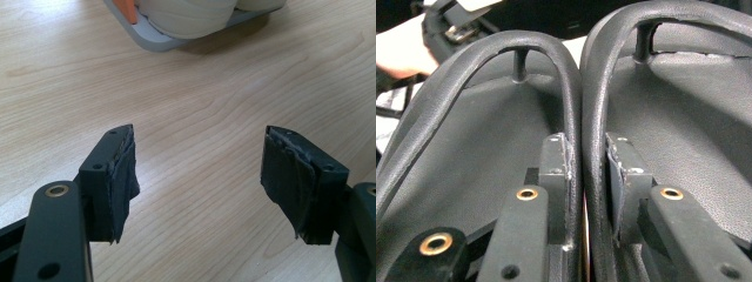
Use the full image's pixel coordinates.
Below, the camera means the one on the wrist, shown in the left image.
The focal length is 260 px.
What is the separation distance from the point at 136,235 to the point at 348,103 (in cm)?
27.7

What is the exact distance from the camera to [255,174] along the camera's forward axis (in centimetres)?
22.3

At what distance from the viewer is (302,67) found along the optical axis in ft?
1.011

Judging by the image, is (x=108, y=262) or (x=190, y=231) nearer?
(x=108, y=262)

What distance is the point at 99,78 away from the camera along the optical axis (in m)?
0.218

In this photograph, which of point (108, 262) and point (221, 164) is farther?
point (221, 164)

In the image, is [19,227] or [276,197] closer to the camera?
[19,227]

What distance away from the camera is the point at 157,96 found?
22.8cm

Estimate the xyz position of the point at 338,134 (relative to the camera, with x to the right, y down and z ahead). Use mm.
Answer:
(158, -7, 276)

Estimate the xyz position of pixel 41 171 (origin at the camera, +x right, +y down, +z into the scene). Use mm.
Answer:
(-102, 22, 171)

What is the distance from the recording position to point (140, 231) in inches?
6.86

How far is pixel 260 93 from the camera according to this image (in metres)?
0.268

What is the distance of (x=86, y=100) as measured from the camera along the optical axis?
205mm

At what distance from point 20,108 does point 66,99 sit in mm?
34

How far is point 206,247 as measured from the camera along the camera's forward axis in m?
0.183

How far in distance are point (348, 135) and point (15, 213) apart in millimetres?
310

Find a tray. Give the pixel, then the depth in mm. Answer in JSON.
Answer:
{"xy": [160, 40], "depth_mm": 243}

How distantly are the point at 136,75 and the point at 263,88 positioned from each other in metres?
0.133
